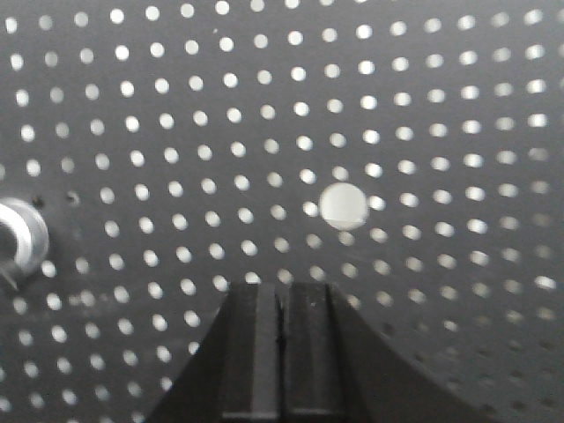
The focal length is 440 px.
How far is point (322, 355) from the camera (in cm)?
8.5
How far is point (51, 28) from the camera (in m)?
0.197
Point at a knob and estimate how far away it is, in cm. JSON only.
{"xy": [18, 242], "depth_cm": 18.1}
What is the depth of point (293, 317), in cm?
9.8
